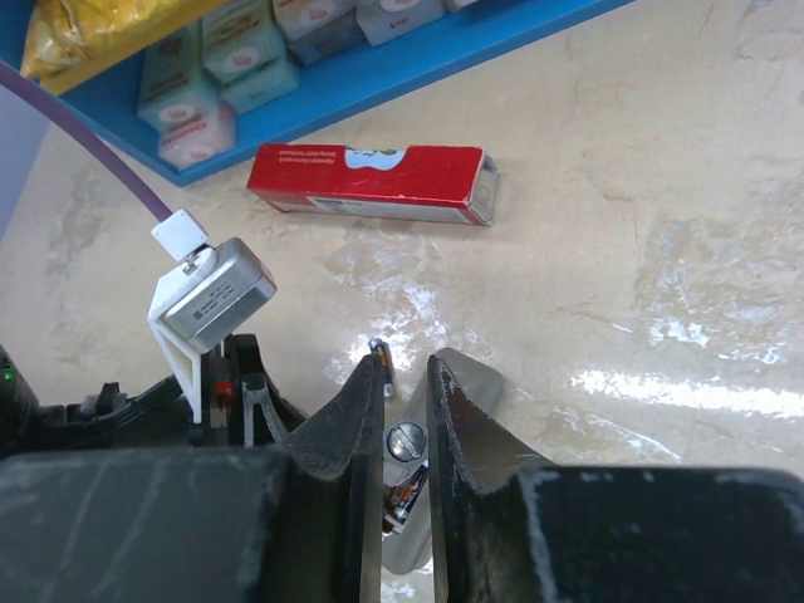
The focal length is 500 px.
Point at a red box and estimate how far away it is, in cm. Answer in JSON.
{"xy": [415, 182], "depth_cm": 32.0}
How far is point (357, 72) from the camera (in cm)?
42.0
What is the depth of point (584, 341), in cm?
29.4
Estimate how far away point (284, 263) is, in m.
0.404
